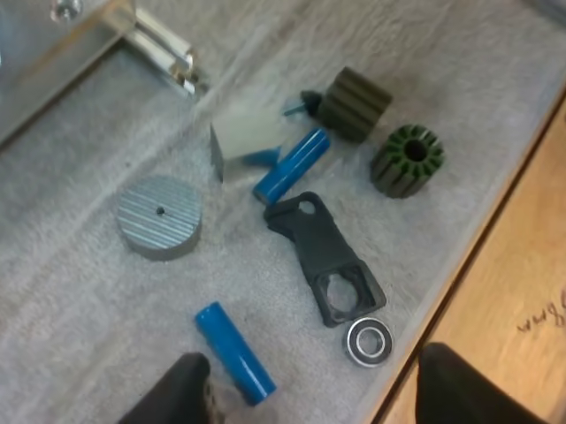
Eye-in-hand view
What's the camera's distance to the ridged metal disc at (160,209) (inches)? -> Approx. 13.0 in
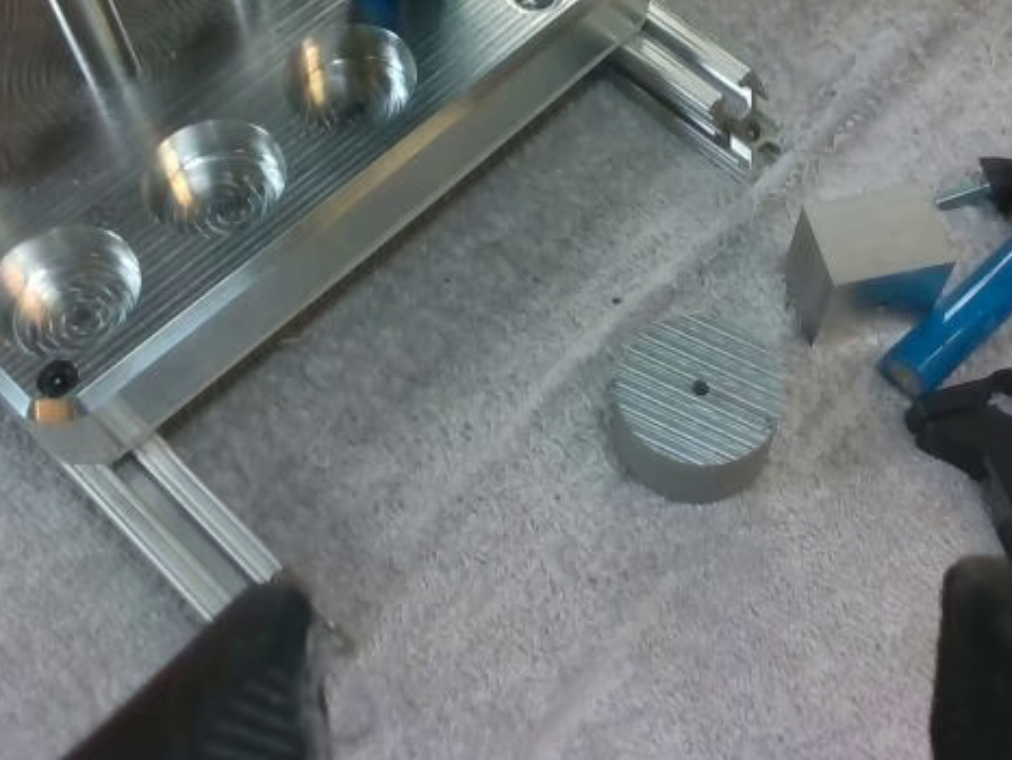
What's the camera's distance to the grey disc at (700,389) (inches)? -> Approx. 15.2 in
